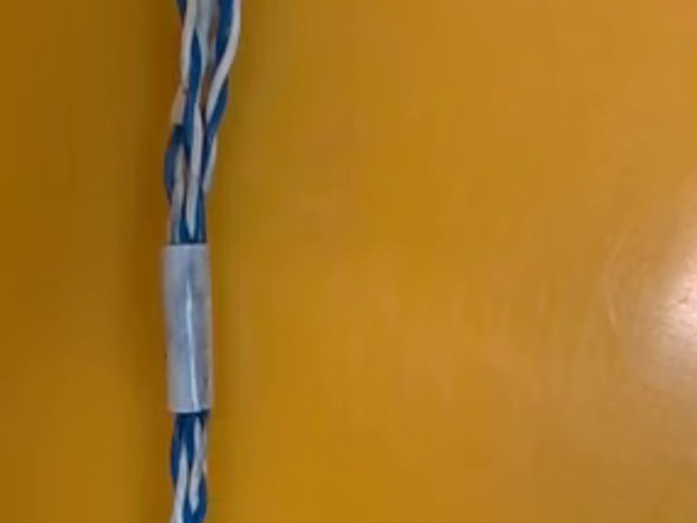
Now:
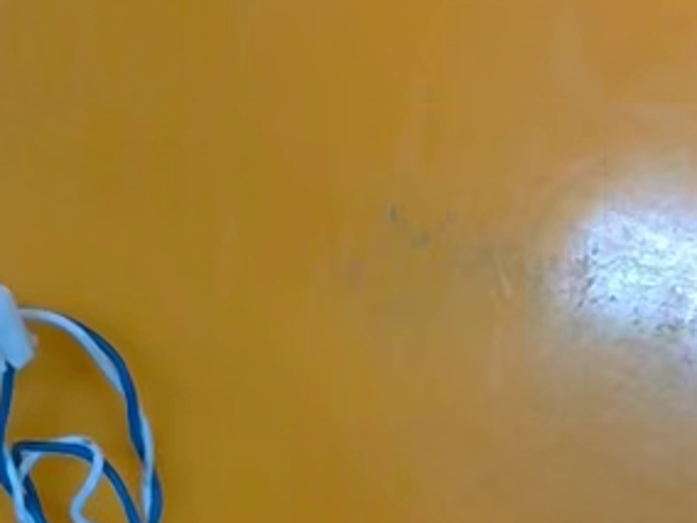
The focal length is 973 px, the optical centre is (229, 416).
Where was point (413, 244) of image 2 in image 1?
out of view
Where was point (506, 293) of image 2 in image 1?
out of view
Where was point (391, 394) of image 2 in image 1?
out of view
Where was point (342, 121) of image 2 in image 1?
out of view
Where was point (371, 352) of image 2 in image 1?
out of view
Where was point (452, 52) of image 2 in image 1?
out of view
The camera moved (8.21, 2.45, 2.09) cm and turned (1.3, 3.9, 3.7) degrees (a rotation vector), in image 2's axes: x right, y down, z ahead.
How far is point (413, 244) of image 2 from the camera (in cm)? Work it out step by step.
Match in image 1: out of view, so can't triangulate
Depth: about 11.4 cm
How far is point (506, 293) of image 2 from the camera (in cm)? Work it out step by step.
Match in image 1: out of view, so can't triangulate
Depth: about 11.6 cm
